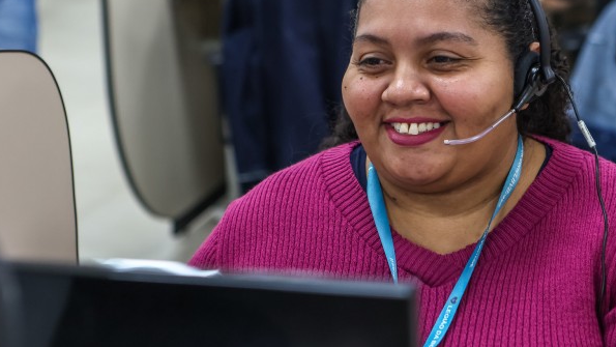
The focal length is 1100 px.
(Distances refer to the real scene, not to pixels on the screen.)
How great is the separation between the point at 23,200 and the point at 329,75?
1.74m

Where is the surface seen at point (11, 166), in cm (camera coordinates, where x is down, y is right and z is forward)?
(-1, -30, 113)

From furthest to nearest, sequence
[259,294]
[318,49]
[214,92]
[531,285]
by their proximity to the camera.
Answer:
1. [214,92]
2. [318,49]
3. [531,285]
4. [259,294]

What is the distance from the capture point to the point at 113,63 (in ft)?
9.49

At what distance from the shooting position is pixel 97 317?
0.62m

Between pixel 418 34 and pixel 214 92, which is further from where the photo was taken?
pixel 214 92

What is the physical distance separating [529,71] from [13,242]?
1.89 ft

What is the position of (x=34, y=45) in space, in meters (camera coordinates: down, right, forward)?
(-0.31, -0.66, 2.69)

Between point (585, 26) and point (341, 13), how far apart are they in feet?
3.02

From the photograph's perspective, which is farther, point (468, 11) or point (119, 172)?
point (119, 172)

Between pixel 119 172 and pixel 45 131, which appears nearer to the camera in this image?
pixel 45 131

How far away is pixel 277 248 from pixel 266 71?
1.64 m

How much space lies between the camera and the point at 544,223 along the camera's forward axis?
1.18 metres

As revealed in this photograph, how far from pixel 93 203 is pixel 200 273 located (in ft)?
10.3

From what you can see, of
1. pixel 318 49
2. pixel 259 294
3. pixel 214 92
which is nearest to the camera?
pixel 259 294

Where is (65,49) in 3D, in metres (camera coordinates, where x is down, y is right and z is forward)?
(-0.64, -1.24, 5.70)

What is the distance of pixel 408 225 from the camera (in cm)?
124

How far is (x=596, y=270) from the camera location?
3.69 feet

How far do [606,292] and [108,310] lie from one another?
25.6 inches

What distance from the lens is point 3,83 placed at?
1.14 meters

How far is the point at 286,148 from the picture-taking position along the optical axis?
2.84 meters

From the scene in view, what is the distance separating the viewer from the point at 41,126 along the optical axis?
1171mm

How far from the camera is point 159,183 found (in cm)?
319
